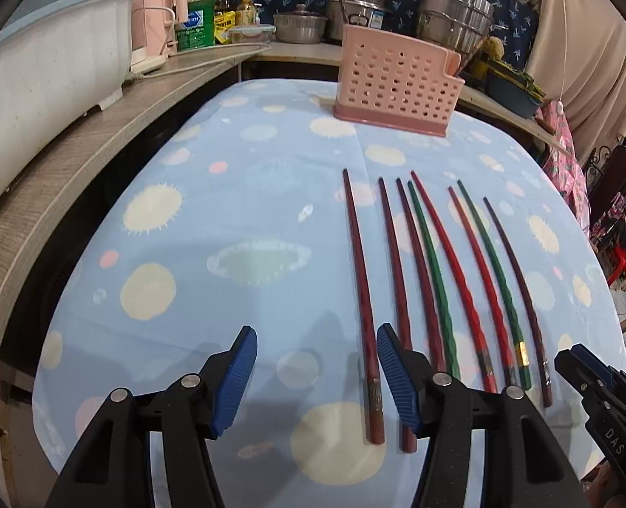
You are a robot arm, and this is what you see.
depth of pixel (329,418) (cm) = 12.6
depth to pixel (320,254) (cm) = 19.3
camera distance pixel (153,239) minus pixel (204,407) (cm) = 12.4
